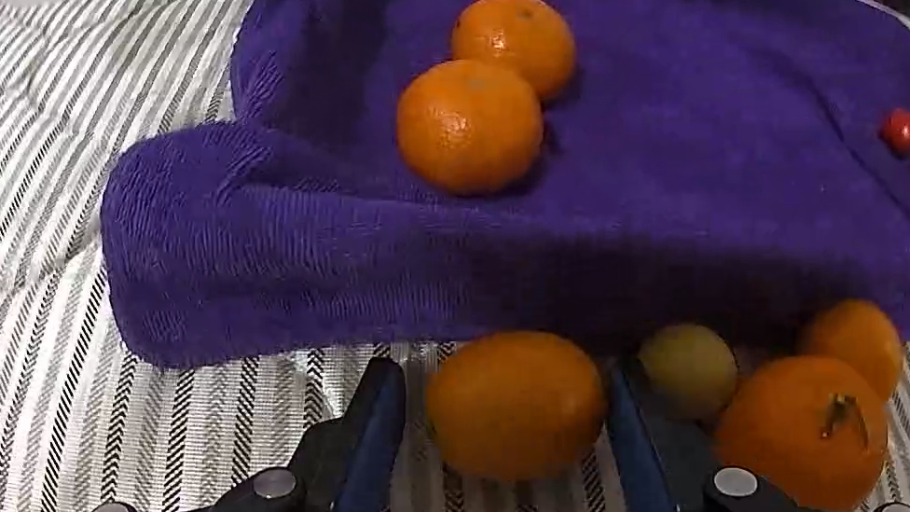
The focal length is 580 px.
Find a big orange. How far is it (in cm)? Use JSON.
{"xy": [513, 403], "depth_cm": 10.3}
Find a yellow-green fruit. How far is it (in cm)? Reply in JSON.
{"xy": [689, 365], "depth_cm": 12.3}
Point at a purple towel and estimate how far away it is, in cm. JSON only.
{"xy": [714, 175], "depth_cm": 18.9}
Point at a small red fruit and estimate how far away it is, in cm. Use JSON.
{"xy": [901, 130], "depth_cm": 22.1}
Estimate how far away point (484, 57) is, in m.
0.173
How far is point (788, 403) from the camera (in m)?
0.106
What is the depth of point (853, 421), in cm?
10.0
